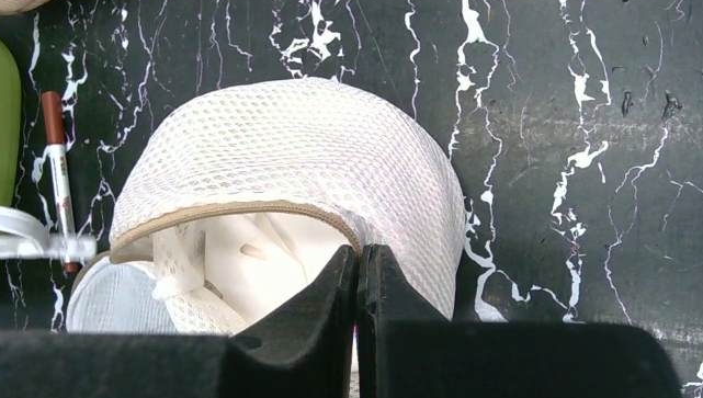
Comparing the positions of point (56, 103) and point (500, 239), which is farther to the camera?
point (56, 103)

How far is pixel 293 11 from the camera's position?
31.9 centimetres

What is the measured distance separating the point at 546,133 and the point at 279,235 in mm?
160

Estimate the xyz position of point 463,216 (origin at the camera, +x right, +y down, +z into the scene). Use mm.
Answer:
(64, 10, 268)

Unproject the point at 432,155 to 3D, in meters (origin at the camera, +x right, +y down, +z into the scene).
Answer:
(0.044, -0.023, 0.251)

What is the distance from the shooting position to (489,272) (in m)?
0.272

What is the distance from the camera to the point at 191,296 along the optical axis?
0.778 feet

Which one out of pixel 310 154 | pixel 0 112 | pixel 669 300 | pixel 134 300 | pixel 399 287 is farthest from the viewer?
pixel 0 112

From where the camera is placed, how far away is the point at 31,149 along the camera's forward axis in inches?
16.00

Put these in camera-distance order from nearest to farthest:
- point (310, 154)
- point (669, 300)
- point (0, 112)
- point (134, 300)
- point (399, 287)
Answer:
point (399, 287) < point (310, 154) < point (669, 300) < point (134, 300) < point (0, 112)

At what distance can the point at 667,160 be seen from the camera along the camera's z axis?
238 millimetres

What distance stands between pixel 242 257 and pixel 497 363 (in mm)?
236

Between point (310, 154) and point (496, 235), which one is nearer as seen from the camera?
point (310, 154)

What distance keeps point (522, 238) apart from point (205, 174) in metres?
0.175

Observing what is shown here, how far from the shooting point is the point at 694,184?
23.3 centimetres

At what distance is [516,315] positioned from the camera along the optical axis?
267 mm

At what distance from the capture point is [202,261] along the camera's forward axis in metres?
0.247

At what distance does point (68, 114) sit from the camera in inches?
15.41

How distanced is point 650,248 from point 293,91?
0.203 metres

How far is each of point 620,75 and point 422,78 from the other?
110 mm

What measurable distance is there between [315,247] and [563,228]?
0.139 m

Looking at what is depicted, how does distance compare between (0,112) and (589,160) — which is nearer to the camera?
(589,160)

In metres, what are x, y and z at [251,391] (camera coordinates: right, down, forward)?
(-0.009, 0.018, 0.044)
